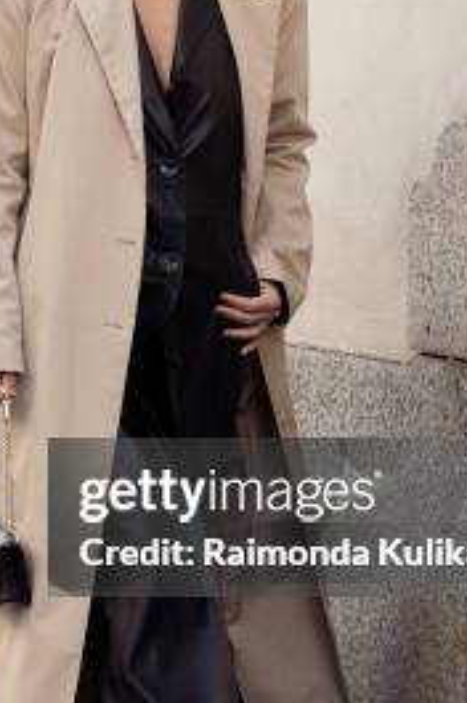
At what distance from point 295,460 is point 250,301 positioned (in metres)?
0.39

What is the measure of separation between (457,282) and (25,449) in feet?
2.68

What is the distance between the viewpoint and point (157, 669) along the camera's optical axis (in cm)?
845

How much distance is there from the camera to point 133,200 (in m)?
8.41

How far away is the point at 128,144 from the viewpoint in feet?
27.6

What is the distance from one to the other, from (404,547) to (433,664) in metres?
0.26

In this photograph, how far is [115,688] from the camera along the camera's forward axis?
8.49 meters

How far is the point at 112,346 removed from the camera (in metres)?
8.42

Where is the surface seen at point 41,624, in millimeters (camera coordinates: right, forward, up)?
(-335, 8547, -476)

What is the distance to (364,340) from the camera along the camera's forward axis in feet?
30.6

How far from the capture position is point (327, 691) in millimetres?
8726

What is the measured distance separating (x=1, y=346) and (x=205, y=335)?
368 mm

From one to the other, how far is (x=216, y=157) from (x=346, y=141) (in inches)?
35.5

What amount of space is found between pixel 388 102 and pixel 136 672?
1.34 metres

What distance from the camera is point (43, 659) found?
854 cm

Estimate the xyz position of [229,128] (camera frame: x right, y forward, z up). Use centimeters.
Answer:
(-1, 858, 39)

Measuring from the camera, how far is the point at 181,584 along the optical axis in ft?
27.8

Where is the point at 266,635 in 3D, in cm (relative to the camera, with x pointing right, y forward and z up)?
(6, 869, -50)
